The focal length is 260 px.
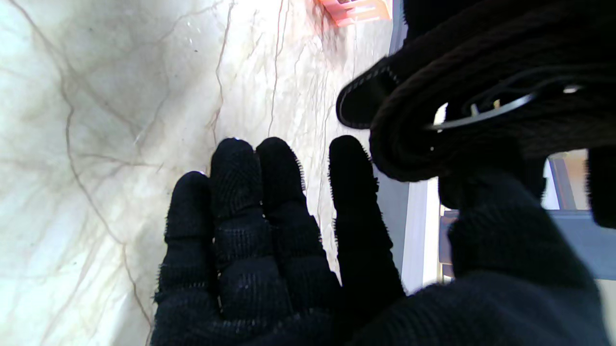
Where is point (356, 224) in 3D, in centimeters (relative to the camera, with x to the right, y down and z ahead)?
(2.1, 2.2, 11.1)

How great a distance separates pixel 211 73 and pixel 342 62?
297 mm

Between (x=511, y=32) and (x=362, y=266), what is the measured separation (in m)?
0.094

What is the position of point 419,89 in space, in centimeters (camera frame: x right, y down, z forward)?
(4.2, -3.1, 9.8)

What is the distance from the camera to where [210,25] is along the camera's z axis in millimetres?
180

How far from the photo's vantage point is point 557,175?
0.369 m

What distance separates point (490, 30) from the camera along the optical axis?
0.087 meters

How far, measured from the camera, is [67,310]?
0.110 m

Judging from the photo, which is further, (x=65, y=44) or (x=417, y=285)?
(x=417, y=285)

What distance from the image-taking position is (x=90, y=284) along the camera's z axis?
117mm

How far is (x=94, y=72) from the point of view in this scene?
119 mm

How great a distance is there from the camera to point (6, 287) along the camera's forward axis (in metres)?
0.094

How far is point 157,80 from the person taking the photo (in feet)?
0.479

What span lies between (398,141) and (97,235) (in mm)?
141

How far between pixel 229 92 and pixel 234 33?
0.047 metres

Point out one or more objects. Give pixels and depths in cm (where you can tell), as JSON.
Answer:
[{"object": "pink box", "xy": [356, 10]}, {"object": "belt coil", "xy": [481, 72], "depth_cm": 9.1}]

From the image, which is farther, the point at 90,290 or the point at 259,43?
the point at 259,43

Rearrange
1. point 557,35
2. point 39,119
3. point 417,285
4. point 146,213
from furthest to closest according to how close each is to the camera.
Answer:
point 417,285 > point 146,213 > point 39,119 > point 557,35
